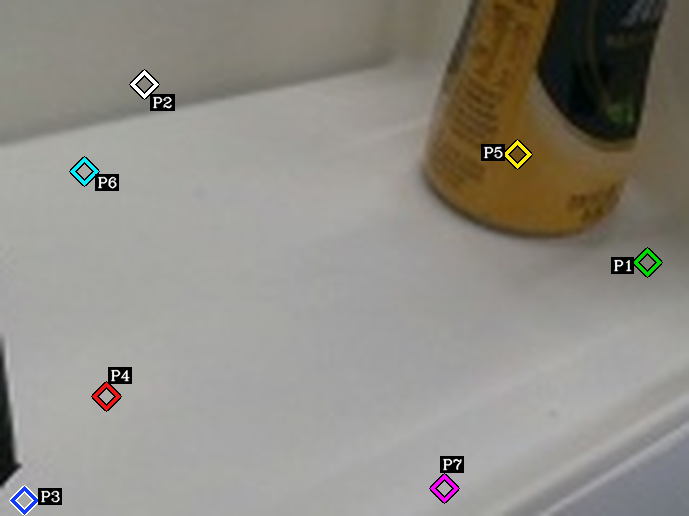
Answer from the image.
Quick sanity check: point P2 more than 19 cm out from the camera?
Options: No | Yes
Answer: Yes
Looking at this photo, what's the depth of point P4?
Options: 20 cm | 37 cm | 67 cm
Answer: 20 cm
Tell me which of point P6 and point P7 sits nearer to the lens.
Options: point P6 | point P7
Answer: point P7
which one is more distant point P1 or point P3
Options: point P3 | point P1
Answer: point P1
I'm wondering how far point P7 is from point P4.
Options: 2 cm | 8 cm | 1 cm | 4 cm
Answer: 8 cm
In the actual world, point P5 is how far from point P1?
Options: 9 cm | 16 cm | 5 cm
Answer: 5 cm
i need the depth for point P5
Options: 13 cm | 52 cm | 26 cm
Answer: 26 cm
